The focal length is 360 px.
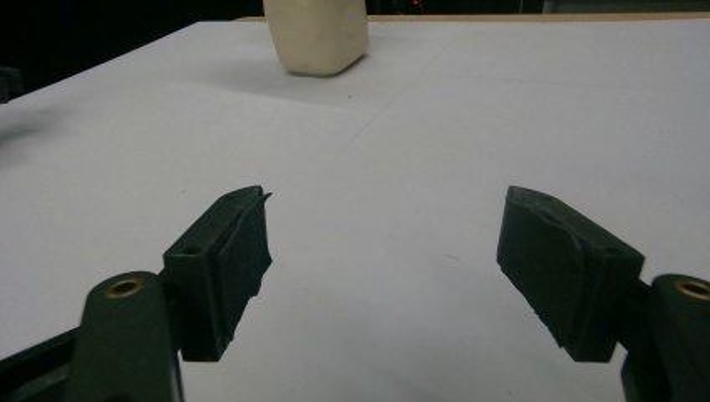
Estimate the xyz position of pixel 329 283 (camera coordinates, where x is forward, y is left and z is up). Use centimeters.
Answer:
(17.3, 1.2, -3.9)

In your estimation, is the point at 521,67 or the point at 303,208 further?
the point at 521,67

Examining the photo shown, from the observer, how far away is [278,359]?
14.8 centimetres

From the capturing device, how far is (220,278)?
2.88 inches

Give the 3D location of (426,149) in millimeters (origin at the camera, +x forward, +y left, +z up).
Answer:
(243, -49, 35)

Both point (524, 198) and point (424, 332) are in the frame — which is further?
point (424, 332)

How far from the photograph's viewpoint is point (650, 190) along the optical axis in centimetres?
18.4

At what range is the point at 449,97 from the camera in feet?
0.961

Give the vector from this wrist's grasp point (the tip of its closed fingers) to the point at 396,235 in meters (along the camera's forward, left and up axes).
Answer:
(0.077, -0.013, -0.009)

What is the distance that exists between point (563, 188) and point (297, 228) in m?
0.147

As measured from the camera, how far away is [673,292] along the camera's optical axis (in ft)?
0.208

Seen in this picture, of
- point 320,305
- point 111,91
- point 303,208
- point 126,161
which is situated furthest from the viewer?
point 111,91

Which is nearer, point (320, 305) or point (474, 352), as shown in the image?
point (474, 352)

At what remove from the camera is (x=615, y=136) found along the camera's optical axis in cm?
22.0

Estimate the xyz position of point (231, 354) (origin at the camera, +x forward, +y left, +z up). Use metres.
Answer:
(0.153, 0.051, -0.064)

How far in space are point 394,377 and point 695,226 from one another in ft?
0.498

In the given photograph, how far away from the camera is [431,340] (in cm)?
14.4

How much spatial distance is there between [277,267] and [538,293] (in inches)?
5.12

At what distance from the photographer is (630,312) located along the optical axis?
69 millimetres

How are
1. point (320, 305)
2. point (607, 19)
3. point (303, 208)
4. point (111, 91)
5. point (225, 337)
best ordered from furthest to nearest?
point (111, 91), point (607, 19), point (303, 208), point (320, 305), point (225, 337)

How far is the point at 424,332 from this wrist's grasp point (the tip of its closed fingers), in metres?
0.060

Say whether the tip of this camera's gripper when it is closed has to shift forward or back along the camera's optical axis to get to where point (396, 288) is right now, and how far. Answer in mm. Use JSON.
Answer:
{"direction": "forward", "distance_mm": 53}

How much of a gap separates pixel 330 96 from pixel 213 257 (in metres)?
0.280

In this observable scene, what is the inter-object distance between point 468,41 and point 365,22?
0.110 m

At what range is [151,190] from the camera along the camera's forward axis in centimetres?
26.0

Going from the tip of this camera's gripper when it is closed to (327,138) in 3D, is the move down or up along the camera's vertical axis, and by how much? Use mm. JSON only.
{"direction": "up", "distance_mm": 57}

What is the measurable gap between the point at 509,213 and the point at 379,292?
0.275ft
